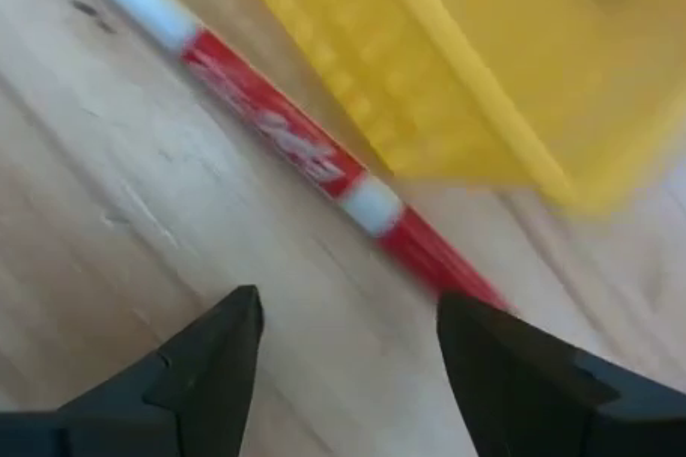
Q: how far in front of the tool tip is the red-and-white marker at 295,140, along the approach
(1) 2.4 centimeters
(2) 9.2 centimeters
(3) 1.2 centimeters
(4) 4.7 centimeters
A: 3
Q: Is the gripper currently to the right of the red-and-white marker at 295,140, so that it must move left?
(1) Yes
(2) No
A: 1
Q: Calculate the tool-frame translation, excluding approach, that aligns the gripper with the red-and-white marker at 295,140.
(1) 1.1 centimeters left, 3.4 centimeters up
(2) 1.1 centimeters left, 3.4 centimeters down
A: 1
